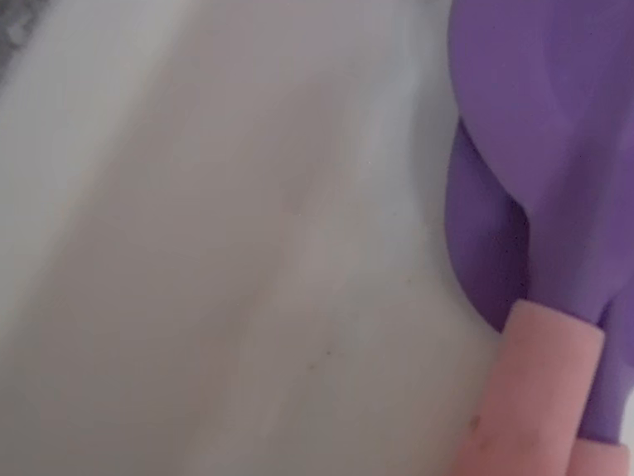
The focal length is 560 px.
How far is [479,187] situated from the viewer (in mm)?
101

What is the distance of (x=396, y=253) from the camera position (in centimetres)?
10.8

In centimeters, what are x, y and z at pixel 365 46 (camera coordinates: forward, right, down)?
(11.1, 1.0, -3.4)

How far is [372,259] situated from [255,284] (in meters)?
0.021

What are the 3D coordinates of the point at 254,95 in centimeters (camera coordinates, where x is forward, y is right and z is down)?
(11.2, -1.0, -2.4)

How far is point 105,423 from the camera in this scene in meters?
0.108

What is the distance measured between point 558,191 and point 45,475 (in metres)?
0.096

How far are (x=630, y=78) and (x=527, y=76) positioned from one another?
0.018m

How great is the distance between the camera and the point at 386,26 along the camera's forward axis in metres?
0.111

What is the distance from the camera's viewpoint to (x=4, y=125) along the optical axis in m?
0.117

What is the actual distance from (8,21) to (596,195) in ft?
0.349

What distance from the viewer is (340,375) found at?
10.7cm

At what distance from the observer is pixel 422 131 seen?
4.31 inches

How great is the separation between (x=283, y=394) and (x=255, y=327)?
0.041ft

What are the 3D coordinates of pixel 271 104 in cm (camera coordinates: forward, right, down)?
(11.1, -0.7, -2.3)

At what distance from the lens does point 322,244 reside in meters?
0.108

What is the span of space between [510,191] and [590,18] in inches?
1.27

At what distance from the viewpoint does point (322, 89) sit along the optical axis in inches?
4.36
